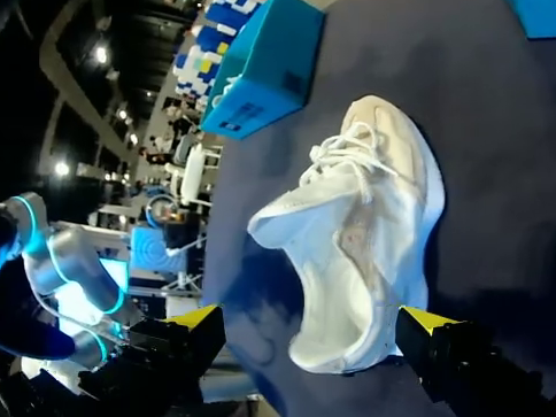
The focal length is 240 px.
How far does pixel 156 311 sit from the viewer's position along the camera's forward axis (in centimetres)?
411.4

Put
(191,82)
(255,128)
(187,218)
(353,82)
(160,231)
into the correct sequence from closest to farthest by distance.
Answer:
(353,82) → (255,128) → (187,218) → (160,231) → (191,82)

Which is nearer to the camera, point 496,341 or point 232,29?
point 496,341

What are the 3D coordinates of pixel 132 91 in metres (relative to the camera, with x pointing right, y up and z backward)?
(-4.564, 3.580, -5.811)

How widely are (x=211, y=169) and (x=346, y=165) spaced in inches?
149.99

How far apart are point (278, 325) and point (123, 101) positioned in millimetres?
8044

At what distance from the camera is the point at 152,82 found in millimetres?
5895

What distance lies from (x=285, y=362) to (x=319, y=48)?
64.0 centimetres

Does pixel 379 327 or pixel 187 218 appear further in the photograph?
pixel 187 218

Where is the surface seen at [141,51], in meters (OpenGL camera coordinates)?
(-4.192, 4.623, -5.183)

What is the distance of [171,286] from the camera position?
12.614 feet

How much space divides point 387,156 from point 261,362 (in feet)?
1.58

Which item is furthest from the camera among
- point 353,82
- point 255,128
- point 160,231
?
point 160,231

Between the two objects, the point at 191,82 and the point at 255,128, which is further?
the point at 191,82

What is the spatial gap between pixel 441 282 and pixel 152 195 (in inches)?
139.13

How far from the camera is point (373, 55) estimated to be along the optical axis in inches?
11.94

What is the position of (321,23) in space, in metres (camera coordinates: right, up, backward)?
(0.085, 0.451, -0.454)

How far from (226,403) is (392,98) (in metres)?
2.90

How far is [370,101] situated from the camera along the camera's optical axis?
22.5 cm

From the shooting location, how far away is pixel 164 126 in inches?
226.22

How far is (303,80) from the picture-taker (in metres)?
0.44

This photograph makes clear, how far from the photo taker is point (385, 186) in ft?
0.60

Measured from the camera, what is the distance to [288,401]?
350 mm
